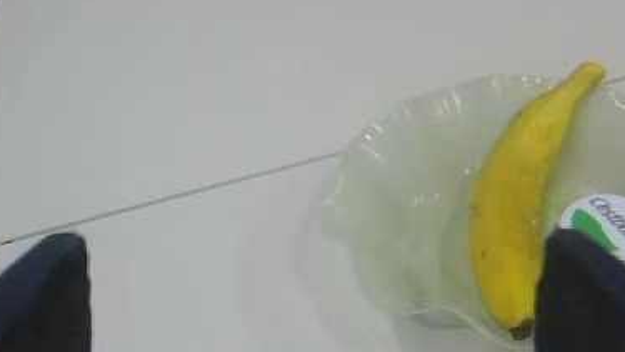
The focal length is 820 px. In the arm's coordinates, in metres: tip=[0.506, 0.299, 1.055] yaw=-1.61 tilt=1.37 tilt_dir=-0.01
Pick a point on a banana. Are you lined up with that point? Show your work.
Banana: at (512, 182)
Where the gripper would land, going straight down: below the picture
Error right in the picture ≈ 0.085 m
Error up in the picture ≈ 0.288 m
Picture right, in the arm's axes = (cos(yaw), sin(yaw)) = (cos(-1.61), sin(-1.61)) = (-0.039, -0.999)
Picture up, in the arm's axes = (-sin(yaw), cos(yaw)) = (0.999, -0.039)
Move = error right * picture right + error up * picture up = 0.085 * (-0.039, -0.999) + 0.288 * (0.999, -0.039) = (0.284, -0.096) m
New position = tip + move = (0.506, 0.299) + (0.284, -0.096) = (0.790, 0.203) m
Length of the move = sqrt(0.284^2 + (-0.096)^2) = 0.300 m
Lined up (within 0.02 m)? 0.300 >= 0.02, so no
